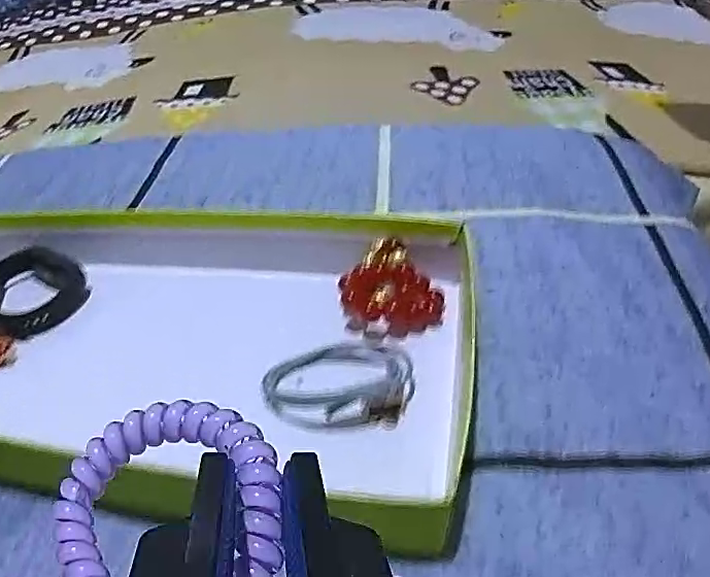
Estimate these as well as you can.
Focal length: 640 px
* **lens-to-spot at pixel 301,341 distance:** 10.9 in
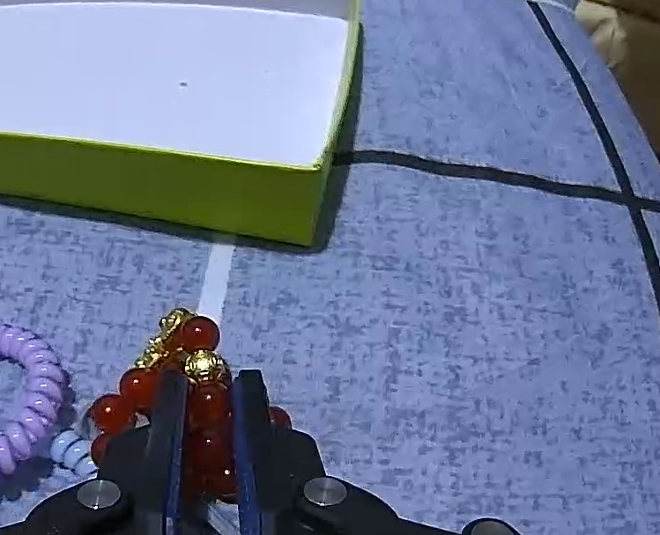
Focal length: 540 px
* **lens-to-spot at pixel 247,323 distance:** 5.9 in
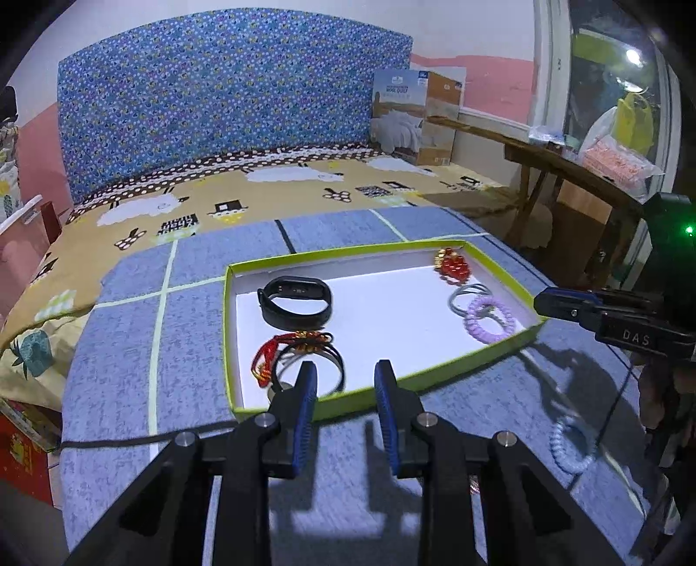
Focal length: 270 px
* **lens-to-spot at pixel 358,79 distance:** 43.8 in
